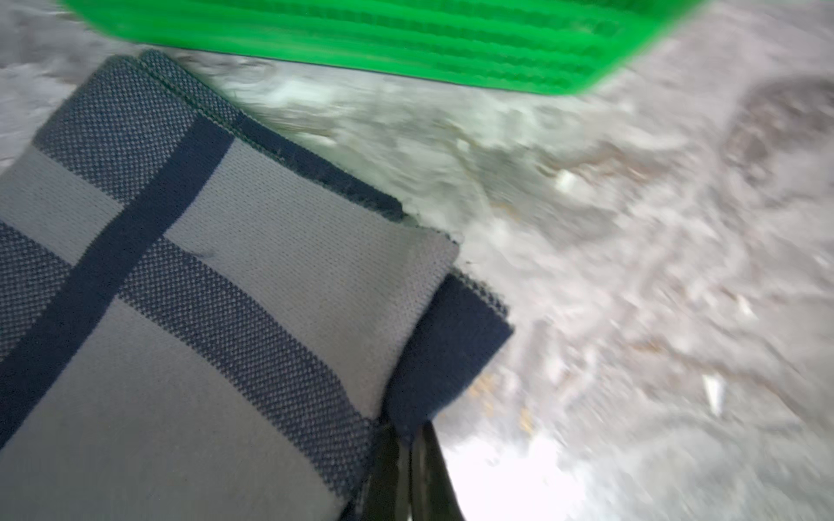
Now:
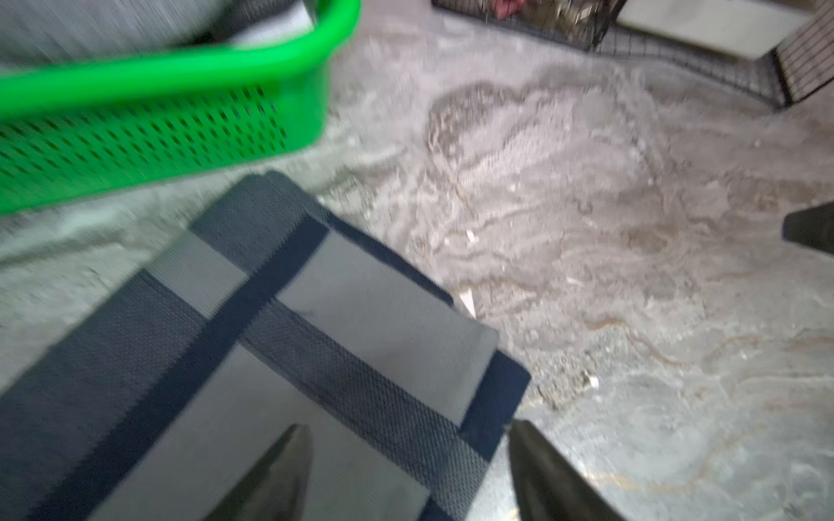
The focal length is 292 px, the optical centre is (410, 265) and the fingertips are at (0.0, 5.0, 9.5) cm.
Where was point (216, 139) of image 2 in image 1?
[486, 47]
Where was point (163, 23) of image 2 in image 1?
out of view
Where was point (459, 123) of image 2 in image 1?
[779, 136]
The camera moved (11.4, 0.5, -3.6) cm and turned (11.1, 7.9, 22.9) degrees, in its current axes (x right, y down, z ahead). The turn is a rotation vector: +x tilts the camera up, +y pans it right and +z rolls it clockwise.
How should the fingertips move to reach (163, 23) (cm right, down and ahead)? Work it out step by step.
Same point in image 1: out of view, so can't triangulate
Depth by eye ≈ 13.2 cm
Right of the camera ≈ -11.2 cm
Down from the camera ≈ -10.3 cm
Offset = (right, down, depth) − fingertips = (-11.2, -10.3, 13.2) − (0.0, 5.0, 9.5) = (-11.2, -15.3, 3.7) cm
If I closed now, would that point be between the fingertips? no
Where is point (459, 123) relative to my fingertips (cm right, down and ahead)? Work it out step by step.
Same point in image 1: (779, 136)
Lens distortion: small
Without the rotation = (779, 136) rotated by (-11.1, -7.9, -22.9) degrees = (615, 113)
Disparity in x = 615 − 459 = 156 px
Pixels from centre = 615 − 410 = 205 px
Depth = (focal length × move right − pixels from centre × move ahead) ÷ disparity = (292 × 11.4 − 205 × (-3.6)) ÷ 156 = (3328.8 − (-738)) ÷ 156 = 4066.8 ÷ 156 = 26.1 cm
Right of the camera ≈ 4.4 cm
Down from the camera ≈ -11.8 cm
Offset = (right, down, depth) − fingertips = (4.4, -11.8, 26.1) − (0.0, 5.0, 9.5) = (4.4, -16.8, 16.6) cm
If I closed now, would that point be between the fingertips? no
